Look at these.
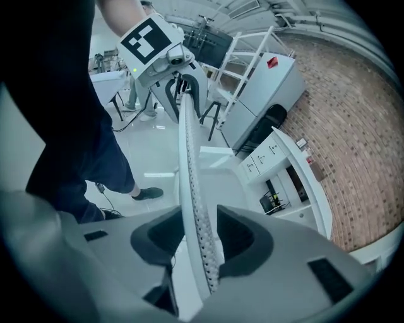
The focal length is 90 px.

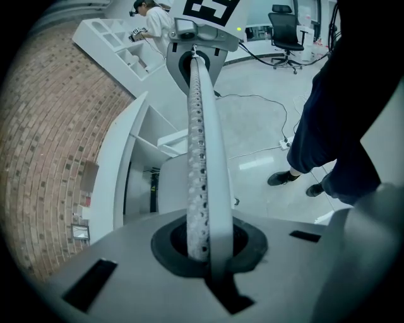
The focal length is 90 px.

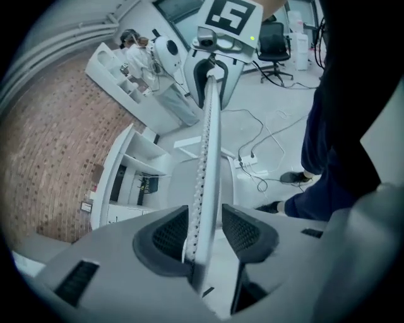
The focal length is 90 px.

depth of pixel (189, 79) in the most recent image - 14cm
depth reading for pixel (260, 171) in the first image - 103cm
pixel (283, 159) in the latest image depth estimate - 71cm
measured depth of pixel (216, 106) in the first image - 103cm
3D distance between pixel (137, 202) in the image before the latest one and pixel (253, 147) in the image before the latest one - 121cm
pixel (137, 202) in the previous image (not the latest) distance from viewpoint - 76cm
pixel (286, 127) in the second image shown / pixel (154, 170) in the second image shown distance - 148cm
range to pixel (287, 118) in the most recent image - 82cm
